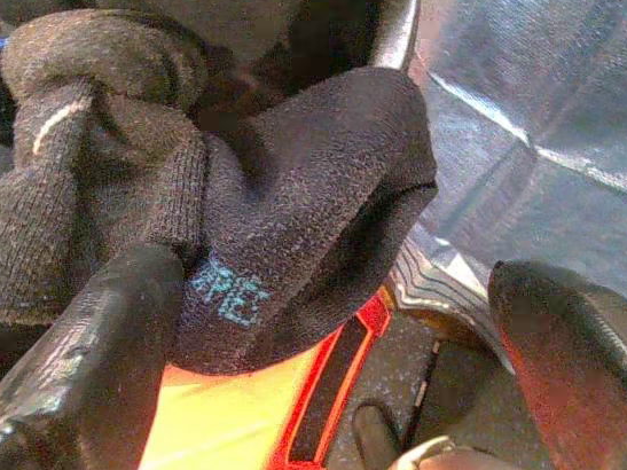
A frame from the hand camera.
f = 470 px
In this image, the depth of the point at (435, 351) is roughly 31 in.
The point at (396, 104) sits 4 in from the camera.
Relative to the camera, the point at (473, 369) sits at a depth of 31 in.
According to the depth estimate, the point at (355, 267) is 5 in from the camera.
